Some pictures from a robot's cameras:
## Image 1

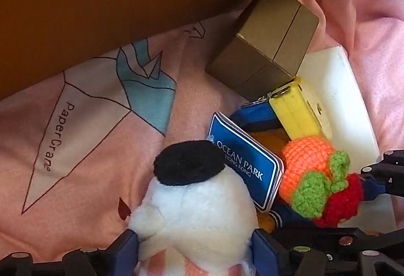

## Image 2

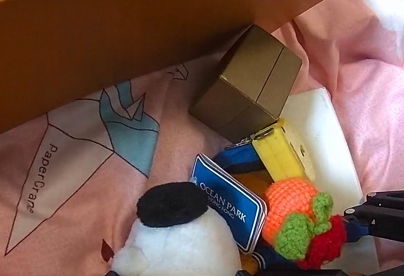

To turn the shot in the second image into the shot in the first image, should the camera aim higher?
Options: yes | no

no

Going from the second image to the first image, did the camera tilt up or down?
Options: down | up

down

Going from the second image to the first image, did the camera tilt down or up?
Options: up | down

down

